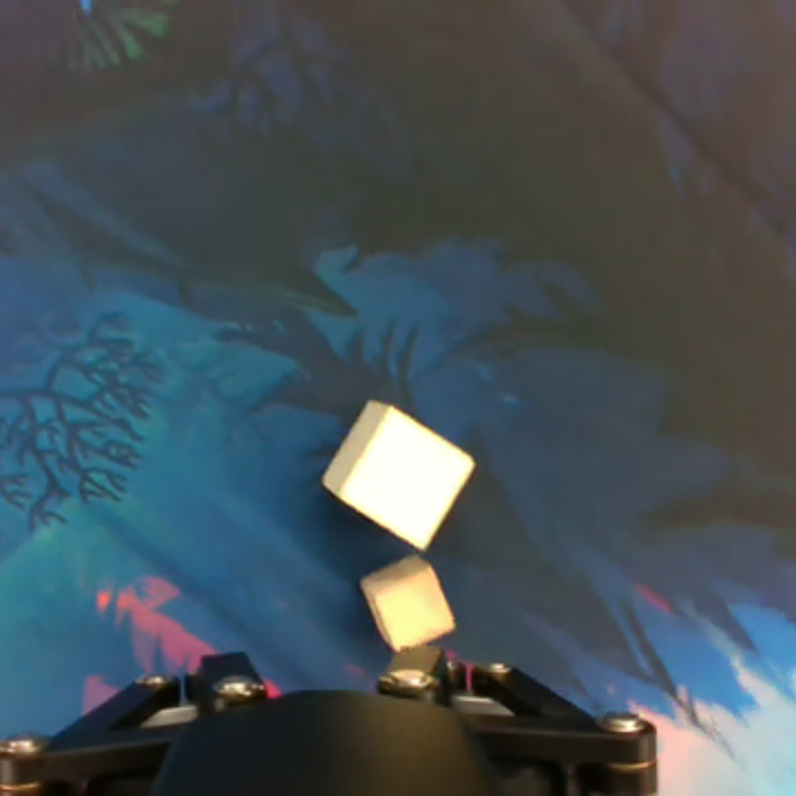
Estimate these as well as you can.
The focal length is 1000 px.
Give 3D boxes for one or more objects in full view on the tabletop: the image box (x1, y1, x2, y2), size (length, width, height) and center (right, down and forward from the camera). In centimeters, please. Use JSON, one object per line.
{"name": "small wooden cube", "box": [360, 555, 455, 650], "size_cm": [2.3, 2.3, 2.0], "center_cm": [0.2, 6.4, 31.5]}

